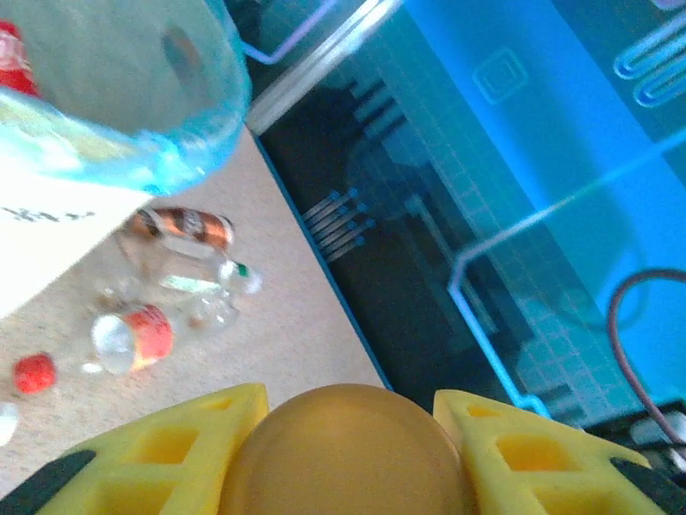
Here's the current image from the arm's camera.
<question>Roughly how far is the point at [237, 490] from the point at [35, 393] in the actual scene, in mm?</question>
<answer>405mm.</answer>
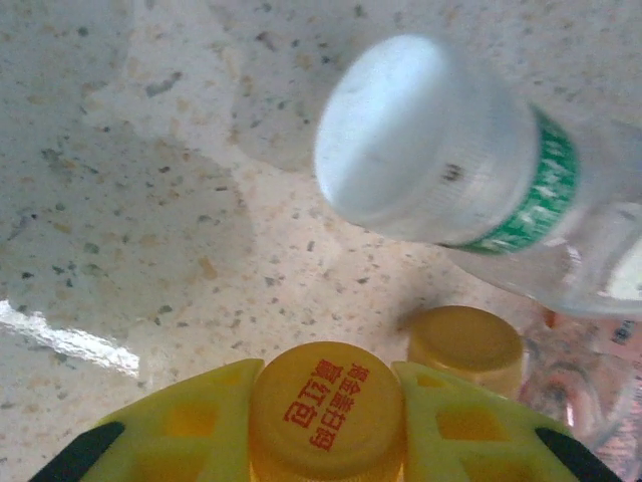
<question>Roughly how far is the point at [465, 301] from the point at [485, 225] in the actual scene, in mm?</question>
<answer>108mm.</answer>
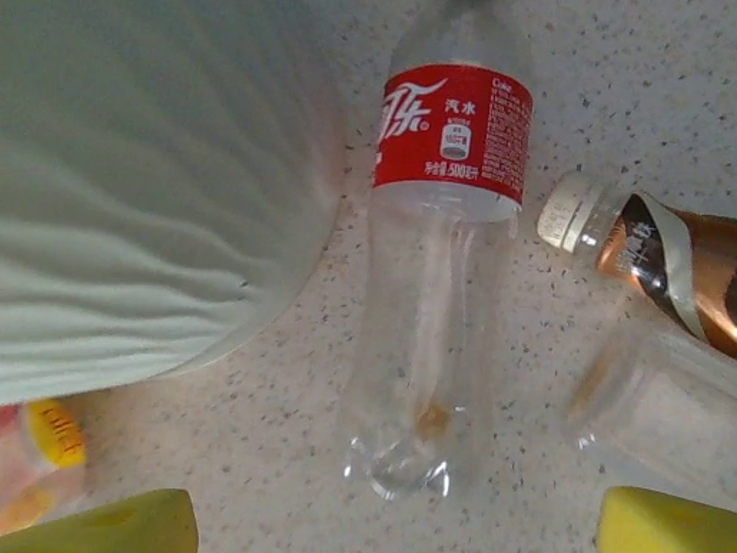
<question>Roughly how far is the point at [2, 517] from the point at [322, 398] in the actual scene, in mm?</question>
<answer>139mm.</answer>
